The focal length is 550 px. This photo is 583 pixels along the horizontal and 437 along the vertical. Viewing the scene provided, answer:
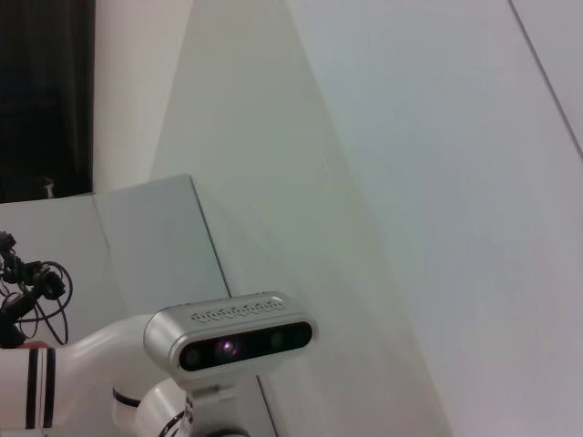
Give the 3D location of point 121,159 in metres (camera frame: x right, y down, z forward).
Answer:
(-0.842, -0.290, 2.653)

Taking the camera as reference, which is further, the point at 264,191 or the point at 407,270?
the point at 264,191

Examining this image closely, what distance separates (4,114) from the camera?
3274 mm

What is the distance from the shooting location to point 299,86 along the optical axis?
1.19 metres

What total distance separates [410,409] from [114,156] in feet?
6.96

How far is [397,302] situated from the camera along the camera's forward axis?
107.9 cm

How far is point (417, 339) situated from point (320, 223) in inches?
18.77

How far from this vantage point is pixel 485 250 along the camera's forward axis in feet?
2.14

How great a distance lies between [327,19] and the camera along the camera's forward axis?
79.5 centimetres

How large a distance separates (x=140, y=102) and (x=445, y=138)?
1.75 meters

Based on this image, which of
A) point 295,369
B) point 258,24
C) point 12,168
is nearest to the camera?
point 258,24

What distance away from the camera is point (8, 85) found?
309.8 cm

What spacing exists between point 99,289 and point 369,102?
1246mm

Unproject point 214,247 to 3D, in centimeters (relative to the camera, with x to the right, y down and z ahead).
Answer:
(-28.3, 9.2, 188.0)

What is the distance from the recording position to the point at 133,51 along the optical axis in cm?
210.1

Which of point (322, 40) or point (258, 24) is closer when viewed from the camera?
point (322, 40)

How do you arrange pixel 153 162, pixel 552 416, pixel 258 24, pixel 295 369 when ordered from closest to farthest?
pixel 552 416 → pixel 258 24 → pixel 295 369 → pixel 153 162

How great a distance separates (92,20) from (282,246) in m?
1.72

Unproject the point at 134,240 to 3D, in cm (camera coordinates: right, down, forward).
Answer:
(-52.7, 6.6, 178.9)

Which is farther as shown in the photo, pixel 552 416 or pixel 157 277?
pixel 157 277

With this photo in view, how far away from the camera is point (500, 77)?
0.56 meters

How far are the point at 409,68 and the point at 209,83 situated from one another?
100.4cm

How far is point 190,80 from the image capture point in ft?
5.55
